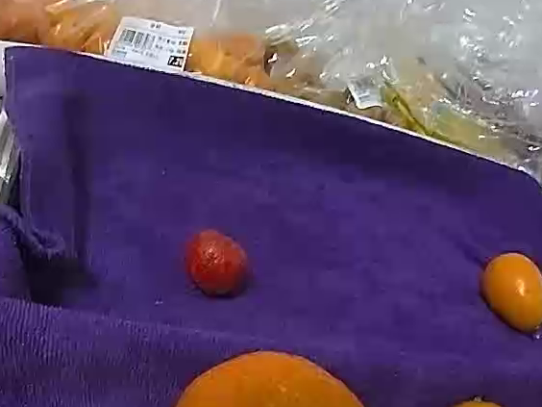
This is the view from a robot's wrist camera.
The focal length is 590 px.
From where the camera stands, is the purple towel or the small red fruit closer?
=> purple towel
